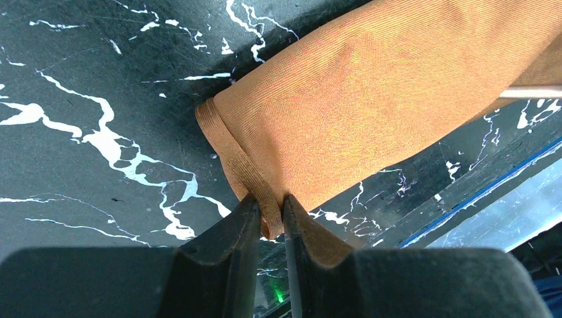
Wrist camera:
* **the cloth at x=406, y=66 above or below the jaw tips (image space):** Above.
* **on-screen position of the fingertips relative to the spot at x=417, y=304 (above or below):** Above.
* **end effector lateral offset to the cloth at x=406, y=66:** Right: 61 mm.
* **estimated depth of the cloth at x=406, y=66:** 127 mm.
